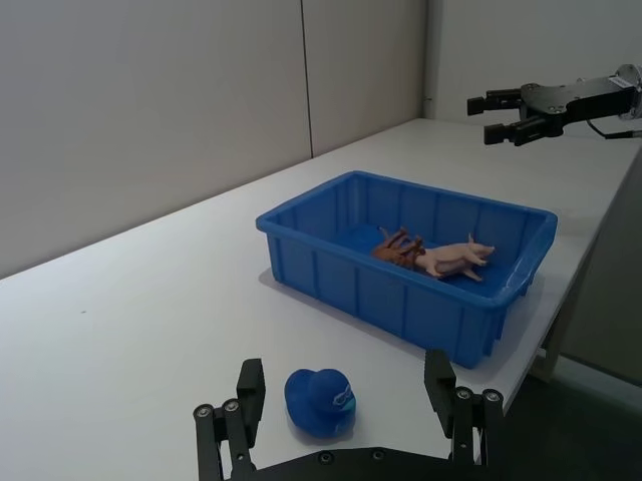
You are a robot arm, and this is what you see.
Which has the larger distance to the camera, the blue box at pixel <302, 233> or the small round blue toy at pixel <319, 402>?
The blue box

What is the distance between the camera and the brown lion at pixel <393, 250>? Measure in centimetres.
39 centimeters

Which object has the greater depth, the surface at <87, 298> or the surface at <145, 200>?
The surface at <145, 200>

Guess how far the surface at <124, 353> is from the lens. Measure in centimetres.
33 centimeters

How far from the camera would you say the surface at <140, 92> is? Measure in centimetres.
51 centimeters

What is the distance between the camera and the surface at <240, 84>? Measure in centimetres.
62 centimeters

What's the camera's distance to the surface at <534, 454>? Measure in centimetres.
84 centimeters

